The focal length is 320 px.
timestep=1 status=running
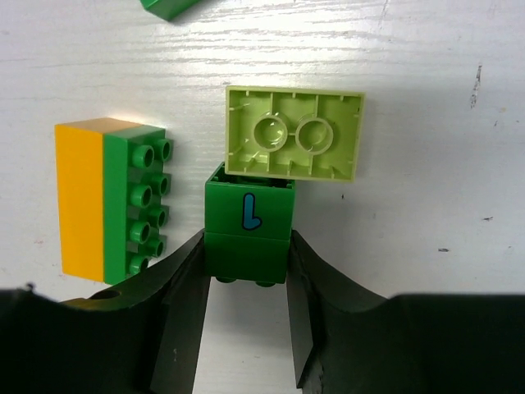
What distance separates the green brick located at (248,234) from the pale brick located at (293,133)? Around 40 mm
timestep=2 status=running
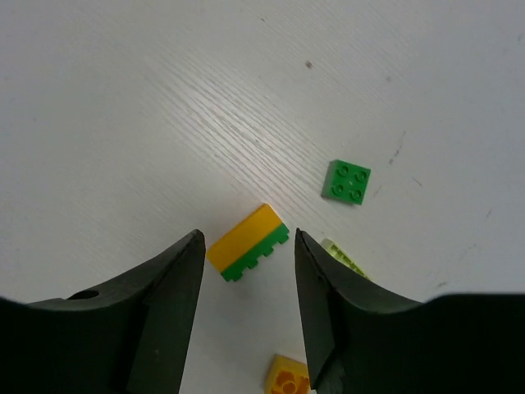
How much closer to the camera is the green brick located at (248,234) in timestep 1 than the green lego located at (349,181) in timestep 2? 150 mm
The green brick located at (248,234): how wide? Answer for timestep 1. Around 22 mm
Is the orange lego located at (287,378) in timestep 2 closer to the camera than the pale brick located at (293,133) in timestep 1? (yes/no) No
